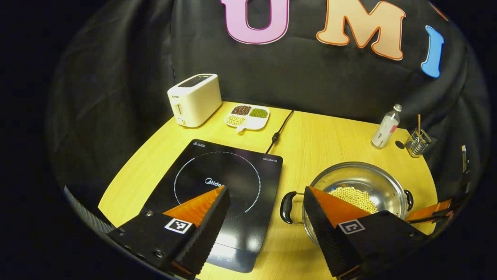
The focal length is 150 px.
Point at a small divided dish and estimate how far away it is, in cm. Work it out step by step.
Position in the image: (245, 114)
Endpoints: (227, 113), (267, 119)
Size in pixels = √((267 − 227)² + (119 − 113)²) = 40 px
Actual size ≈ 15.9 cm
Depth = focal length × actual size / size in pixels = 150 × 15.9 / 40 = 59.6 cm
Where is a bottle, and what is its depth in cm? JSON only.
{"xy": [391, 121], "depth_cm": 36.4}
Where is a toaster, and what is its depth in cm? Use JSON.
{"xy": [195, 95], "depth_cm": 43.6}
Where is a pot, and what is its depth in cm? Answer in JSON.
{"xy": [359, 175], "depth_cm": 30.8}
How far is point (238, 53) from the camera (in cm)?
53.2
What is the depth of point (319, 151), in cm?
43.2
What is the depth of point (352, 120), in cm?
58.9
